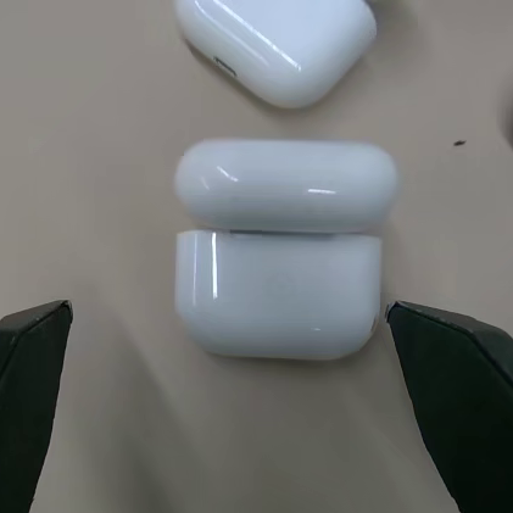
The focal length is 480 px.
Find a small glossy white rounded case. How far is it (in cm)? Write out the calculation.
Pixel: (258, 295)
Opposite edges: (175, 292), (379, 298)
Apparent size = √((379 - 175)² + (298 - 292)²) = 204 px
Physical size ≈ 4.4 cm
Distance = focal length × physical size / apparent size = 480 × 4.4 / 204 = 10.4 cm
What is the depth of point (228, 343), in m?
0.104
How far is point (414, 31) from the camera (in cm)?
12.5
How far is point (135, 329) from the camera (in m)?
0.121
